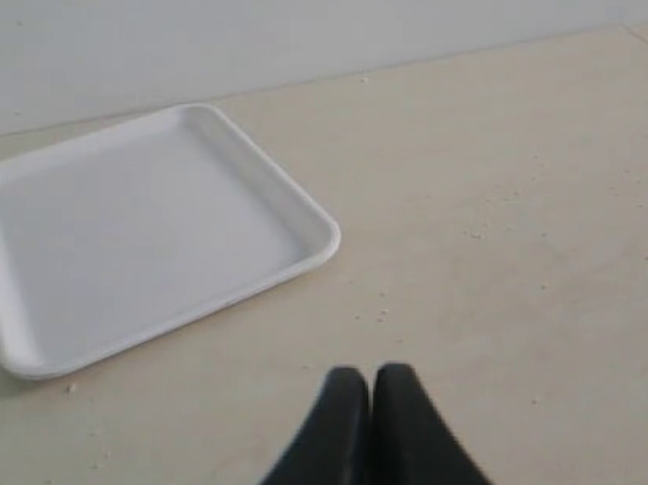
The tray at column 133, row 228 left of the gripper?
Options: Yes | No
Yes
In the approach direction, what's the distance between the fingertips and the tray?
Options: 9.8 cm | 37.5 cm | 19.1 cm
37.5 cm
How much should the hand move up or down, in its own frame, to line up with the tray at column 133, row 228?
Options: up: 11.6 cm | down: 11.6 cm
down: 11.6 cm
